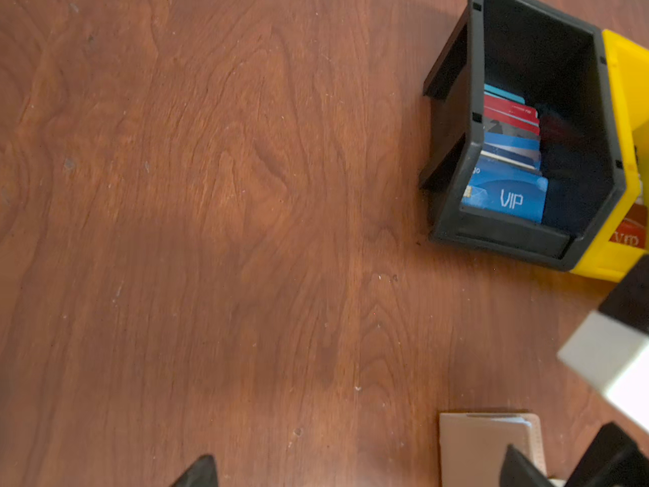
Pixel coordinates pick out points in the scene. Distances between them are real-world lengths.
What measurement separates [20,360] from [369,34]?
13.51 inches

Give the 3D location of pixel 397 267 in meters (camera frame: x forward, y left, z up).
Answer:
(0.252, -0.056, -0.018)

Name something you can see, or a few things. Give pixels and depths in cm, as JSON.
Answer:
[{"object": "black bin", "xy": [475, 116], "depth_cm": 21.0}, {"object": "tan holder", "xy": [472, 473], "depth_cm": 18.1}, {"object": "blue VIP card", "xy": [509, 201], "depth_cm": 27.0}]

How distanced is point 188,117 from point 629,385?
0.29m

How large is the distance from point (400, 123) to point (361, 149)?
0.05 meters

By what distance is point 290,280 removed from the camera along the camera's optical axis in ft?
0.77

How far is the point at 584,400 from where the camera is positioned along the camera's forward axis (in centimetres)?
24.1

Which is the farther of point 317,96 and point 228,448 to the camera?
point 317,96

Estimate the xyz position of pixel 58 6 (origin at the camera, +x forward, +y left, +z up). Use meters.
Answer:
(0.276, 0.185, 0.155)

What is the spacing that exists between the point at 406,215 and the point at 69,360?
0.763ft

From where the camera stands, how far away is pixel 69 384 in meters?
0.20

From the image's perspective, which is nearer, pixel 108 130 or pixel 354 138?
pixel 108 130

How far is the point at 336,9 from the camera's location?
13.05 inches

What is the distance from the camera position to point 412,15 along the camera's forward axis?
13.80 inches

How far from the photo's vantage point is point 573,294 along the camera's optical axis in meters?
0.27

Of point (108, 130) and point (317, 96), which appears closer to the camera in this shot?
point (108, 130)

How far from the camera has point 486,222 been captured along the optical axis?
0.751ft

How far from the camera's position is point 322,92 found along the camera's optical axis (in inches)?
11.65
